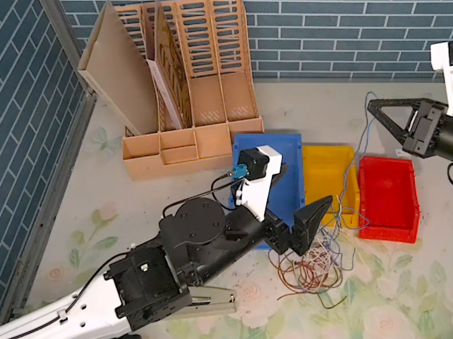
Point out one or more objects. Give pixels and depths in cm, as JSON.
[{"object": "pink framed printed board", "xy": [164, 70], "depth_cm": 90.4}, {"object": "peach desk file organizer", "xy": [188, 59], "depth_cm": 116.1}, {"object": "beige folder board", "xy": [112, 60], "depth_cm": 99.0}]
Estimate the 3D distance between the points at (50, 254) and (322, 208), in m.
0.660
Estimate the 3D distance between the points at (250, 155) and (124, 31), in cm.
68.8
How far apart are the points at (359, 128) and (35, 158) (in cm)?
80.4
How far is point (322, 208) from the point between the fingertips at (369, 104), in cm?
15.7
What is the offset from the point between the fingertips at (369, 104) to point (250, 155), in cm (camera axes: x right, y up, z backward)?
-15.8, -6.5, 5.9
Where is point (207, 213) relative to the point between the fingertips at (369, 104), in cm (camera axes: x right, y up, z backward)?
-20.4, -12.6, 9.6
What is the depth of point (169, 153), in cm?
100.0
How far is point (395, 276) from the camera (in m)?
0.880
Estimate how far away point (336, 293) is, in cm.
85.8
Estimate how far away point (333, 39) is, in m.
1.163
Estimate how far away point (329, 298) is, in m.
0.850
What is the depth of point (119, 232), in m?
0.943
